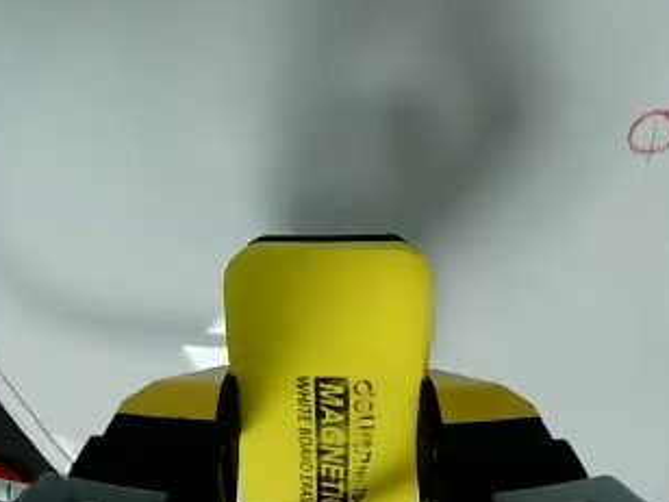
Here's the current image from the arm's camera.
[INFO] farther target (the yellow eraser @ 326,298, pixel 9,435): pixel 9,435
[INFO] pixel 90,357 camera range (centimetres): 18.9
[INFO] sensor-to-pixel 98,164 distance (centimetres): 17.0
